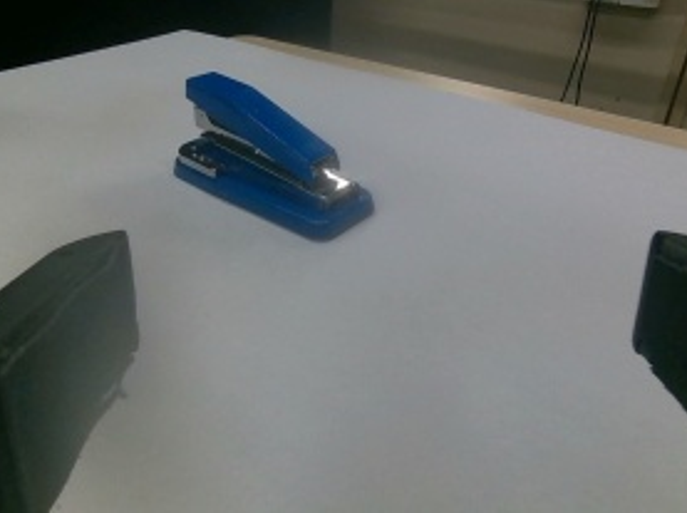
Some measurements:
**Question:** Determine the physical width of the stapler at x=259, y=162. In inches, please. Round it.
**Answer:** Probably around 2 inches.

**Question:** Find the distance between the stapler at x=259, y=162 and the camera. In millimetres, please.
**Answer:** Around 312 millimetres.

